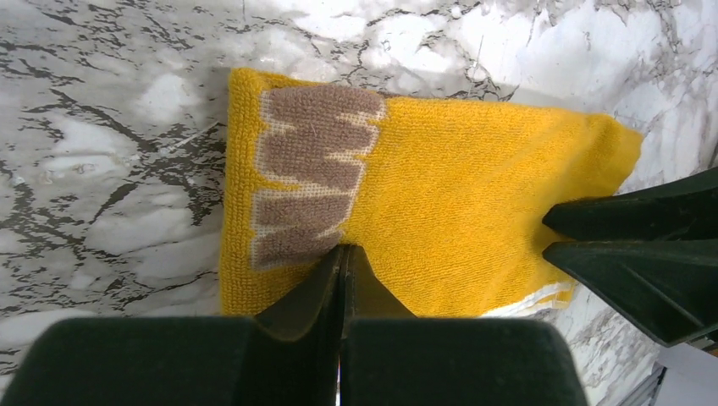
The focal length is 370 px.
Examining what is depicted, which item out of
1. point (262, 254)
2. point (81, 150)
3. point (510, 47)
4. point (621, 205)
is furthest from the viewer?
point (621, 205)

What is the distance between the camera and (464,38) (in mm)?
160

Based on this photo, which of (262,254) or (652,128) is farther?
(652,128)

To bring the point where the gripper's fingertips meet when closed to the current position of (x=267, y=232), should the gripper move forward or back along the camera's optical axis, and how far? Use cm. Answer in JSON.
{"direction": "back", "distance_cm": 3.0}

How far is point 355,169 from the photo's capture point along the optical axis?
12.9 cm

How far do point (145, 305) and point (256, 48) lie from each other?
88 millimetres

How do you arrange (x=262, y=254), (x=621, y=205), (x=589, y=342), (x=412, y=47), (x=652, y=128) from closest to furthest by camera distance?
(x=262, y=254), (x=412, y=47), (x=621, y=205), (x=652, y=128), (x=589, y=342)

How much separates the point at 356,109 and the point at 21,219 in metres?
0.095

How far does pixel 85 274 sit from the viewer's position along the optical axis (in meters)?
0.103

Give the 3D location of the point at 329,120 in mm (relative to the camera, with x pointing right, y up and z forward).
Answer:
(-10, 27, 115)

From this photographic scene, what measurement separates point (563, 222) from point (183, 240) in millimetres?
218

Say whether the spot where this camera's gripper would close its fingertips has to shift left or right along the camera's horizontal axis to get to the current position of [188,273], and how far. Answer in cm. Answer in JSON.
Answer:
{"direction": "left", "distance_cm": 5.0}

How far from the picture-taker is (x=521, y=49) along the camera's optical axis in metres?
0.185

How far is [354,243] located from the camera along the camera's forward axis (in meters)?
0.146

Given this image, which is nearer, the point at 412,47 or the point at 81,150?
the point at 81,150

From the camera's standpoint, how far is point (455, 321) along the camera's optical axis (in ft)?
0.109

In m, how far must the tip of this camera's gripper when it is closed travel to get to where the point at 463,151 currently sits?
0.067

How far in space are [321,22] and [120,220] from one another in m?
0.087

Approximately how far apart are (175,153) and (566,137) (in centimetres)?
19.1

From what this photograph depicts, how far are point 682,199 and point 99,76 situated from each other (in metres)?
0.273

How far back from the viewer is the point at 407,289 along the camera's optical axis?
0.170 meters

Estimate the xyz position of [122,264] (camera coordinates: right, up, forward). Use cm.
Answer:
(-7.1, -1.7, 10.8)

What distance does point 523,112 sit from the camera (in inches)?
6.56

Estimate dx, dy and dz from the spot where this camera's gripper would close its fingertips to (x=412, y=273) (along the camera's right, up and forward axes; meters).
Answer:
(0.031, -0.012, 0.020)

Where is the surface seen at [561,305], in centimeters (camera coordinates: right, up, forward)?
(15.3, -7.5, 28.0)

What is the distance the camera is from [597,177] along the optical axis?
9.28 inches
